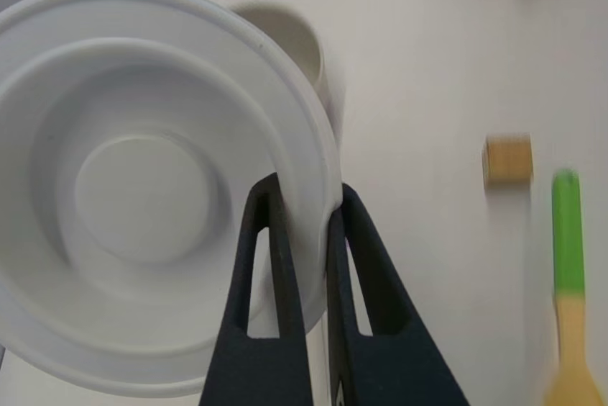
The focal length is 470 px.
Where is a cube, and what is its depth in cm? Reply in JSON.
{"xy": [507, 159], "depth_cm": 30.9}
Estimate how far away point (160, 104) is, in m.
0.134
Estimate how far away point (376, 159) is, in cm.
35.3
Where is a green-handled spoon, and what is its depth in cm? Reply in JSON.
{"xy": [568, 307], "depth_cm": 27.6}
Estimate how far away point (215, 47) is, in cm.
11.3
